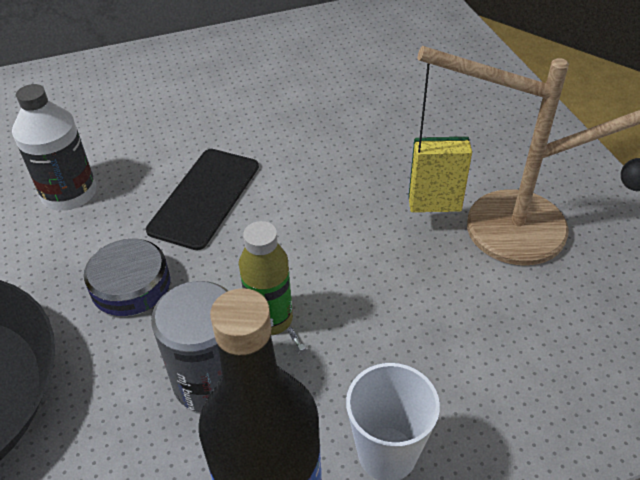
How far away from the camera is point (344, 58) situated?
104.8cm

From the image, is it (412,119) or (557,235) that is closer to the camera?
(557,235)

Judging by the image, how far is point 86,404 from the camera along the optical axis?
26.24 inches

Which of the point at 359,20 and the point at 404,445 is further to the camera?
the point at 359,20

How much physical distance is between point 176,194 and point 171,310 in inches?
10.77

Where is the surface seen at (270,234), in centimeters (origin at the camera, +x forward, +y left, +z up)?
(63.6, 4.5, 0.5)

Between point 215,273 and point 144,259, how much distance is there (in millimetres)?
78

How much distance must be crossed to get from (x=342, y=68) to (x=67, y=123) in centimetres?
41.6

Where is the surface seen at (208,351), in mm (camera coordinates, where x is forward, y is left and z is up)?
(584, 92, -92)

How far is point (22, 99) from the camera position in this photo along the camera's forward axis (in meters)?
0.749

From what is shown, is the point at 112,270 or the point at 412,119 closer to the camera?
the point at 112,270

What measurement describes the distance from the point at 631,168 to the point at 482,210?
0.162 m

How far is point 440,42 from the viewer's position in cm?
107.1

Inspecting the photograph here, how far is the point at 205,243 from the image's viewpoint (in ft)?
2.605

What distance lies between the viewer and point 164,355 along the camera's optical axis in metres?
0.603

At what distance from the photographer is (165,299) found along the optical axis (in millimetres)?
610

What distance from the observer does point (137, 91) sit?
39.48 inches
